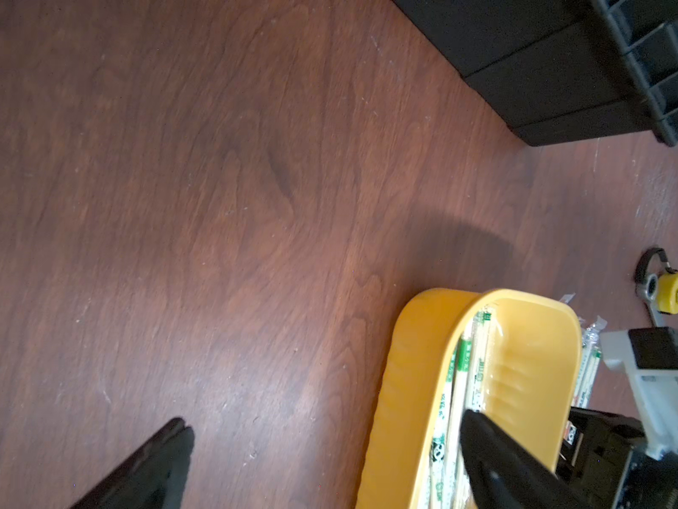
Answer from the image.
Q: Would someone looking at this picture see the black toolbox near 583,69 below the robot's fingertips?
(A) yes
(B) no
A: B
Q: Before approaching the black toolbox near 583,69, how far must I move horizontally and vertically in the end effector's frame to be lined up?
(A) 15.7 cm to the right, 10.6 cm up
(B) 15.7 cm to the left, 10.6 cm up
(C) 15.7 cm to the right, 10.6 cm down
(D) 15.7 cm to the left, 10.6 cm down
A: A
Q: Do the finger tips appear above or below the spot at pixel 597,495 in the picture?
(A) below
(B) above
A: B
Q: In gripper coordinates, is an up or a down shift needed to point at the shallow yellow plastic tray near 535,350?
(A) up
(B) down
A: B
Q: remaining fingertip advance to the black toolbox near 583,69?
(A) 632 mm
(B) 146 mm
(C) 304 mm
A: B
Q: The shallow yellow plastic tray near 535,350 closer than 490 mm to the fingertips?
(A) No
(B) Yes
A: B
